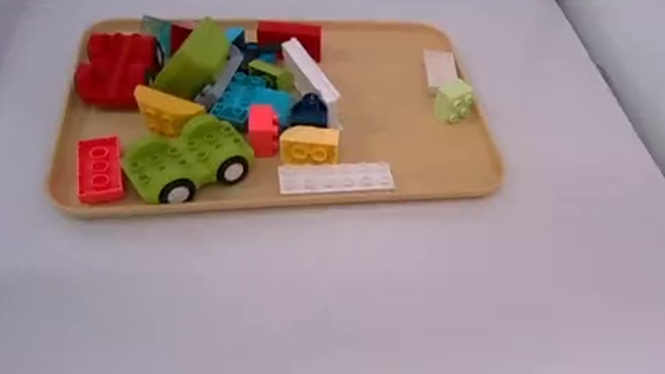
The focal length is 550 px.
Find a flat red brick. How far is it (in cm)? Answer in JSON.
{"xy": [101, 168], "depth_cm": 43.2}
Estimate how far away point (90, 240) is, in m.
0.402
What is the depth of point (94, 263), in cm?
39.1
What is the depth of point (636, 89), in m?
0.617
